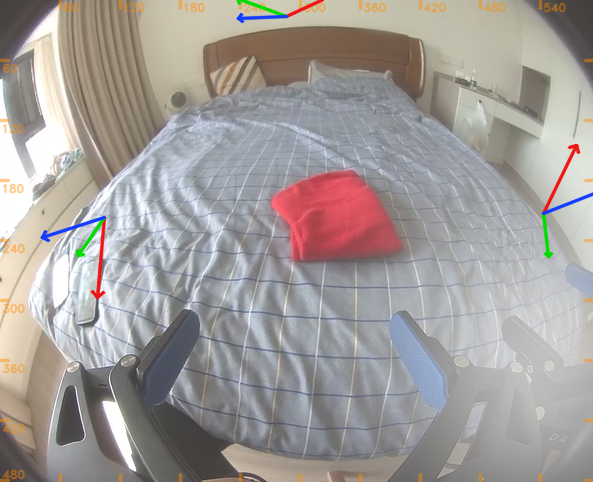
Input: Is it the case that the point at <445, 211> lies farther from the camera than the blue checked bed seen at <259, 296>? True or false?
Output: True
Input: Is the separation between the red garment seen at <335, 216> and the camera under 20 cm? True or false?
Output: False
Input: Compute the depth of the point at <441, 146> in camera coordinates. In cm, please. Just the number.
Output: 67.8
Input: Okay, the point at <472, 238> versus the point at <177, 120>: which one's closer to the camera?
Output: point at <472, 238>
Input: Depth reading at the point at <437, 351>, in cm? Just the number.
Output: 7.1
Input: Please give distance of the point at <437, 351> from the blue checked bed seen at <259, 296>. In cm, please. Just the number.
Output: 27.6
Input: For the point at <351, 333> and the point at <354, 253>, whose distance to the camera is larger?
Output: point at <354, 253>
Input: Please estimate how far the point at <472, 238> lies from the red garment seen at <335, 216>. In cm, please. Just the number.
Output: 30.0
